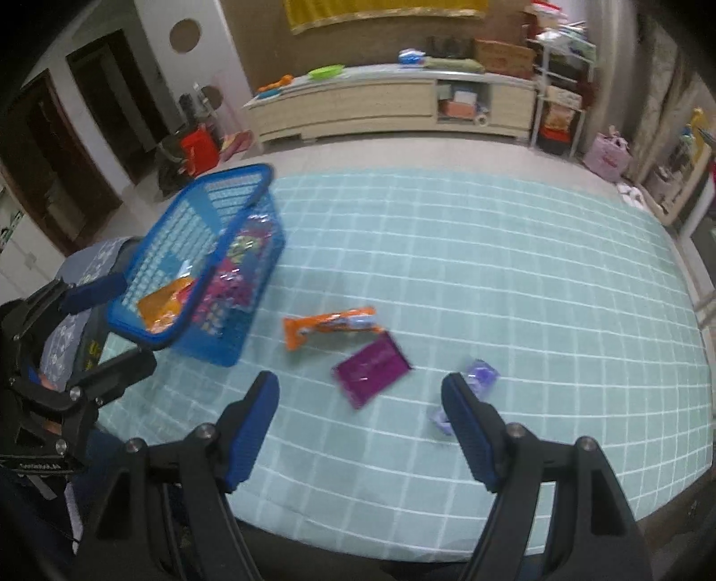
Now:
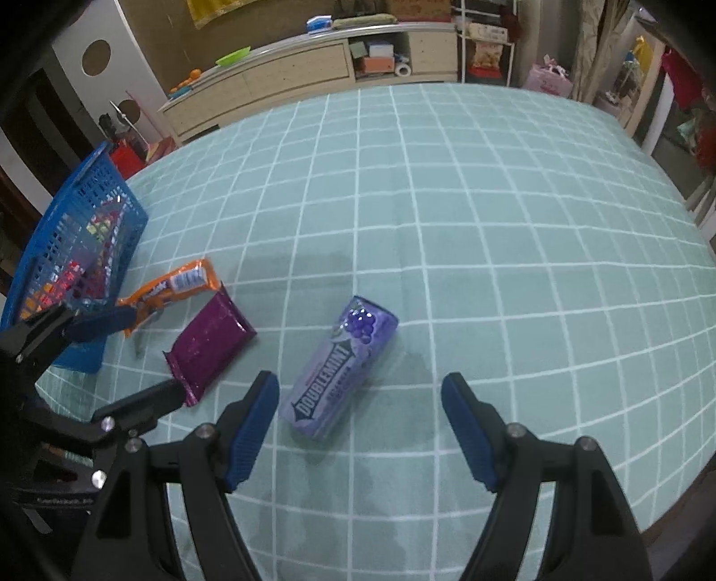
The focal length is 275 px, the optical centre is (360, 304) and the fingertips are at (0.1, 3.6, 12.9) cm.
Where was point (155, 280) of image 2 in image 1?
[331, 313]
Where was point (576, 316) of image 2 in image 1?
[587, 389]
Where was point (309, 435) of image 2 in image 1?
[446, 432]
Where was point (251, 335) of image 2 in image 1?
[410, 369]
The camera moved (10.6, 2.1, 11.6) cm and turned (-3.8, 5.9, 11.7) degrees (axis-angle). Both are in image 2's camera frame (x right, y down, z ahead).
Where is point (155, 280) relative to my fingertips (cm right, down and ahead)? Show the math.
Match in image 1: (331, 313)
Lens distortion: too large to triangulate
Estimated depth ≈ 17.9 cm
Right of the camera ≈ -16.8 cm
Down from the camera ≈ -1.9 cm
Offset = (right, down, depth) - fingertips = (-16.8, -1.9, 17.9) - (0.1, 3.6, 12.9) = (-16.9, -5.5, 5.0) cm
Between the fingers? no
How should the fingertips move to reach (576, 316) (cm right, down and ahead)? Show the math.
Match in image 1: (587, 389)
Lens distortion: too large to triangulate
Estimated depth ≈ 14.6 cm
Right of the camera ≈ 14.9 cm
Down from the camera ≈ 0.8 cm
Offset = (right, down, depth) - fingertips = (14.9, 0.8, 14.6) - (0.1, 3.6, 12.9) = (14.8, -2.8, 1.7) cm
Between the fingers? no
